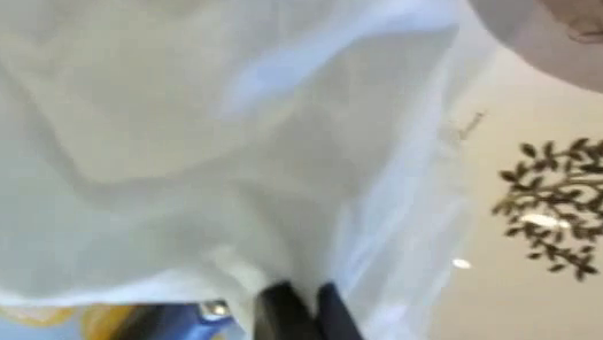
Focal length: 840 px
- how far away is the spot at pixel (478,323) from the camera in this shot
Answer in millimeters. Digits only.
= 300
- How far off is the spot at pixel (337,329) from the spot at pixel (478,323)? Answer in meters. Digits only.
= 0.165
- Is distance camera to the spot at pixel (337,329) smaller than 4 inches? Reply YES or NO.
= NO.
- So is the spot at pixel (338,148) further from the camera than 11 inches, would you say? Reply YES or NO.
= NO.
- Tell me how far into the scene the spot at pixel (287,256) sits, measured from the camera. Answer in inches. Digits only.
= 5.8
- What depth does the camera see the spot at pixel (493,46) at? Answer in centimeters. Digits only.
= 27.9
